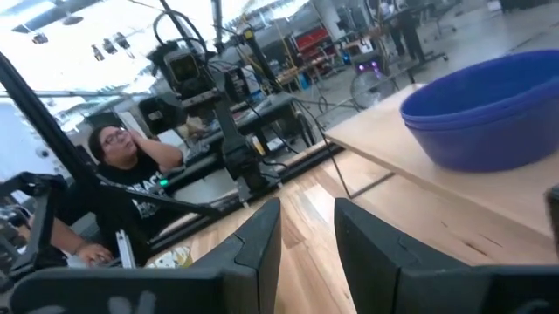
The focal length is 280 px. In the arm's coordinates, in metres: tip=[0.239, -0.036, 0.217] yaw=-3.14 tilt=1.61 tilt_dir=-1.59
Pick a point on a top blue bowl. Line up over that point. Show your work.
Top blue bowl: pixel (480, 117)
Spot straight below the gripper: below the image
Offset right in the image ≈ 0.122 m
Offset up in the image ≈ 0.090 m
Image right, in the arm's axes = (cos(yaw), sin(yaw)) = (cos(-3.14), sin(-3.14)) = (-1.000, -0.002)
Image up, in the arm's axes = (-sin(yaw), cos(yaw)) = (0.002, -1.000)
Move = offset right × image right + offset up × image up = 0.122 × (-1.000, -0.002) + 0.090 × (0.002, -1.000) = (-0.122, -0.090) m
New position = tip + move = (0.239, -0.036) + (-0.122, -0.090) = (0.117, -0.126) m
Distance to move = √((-0.122)² + (-0.090)²) = 0.152 m
Lined up before moving (within 0.02 m)? 0.152 ≥ 0.02, so no
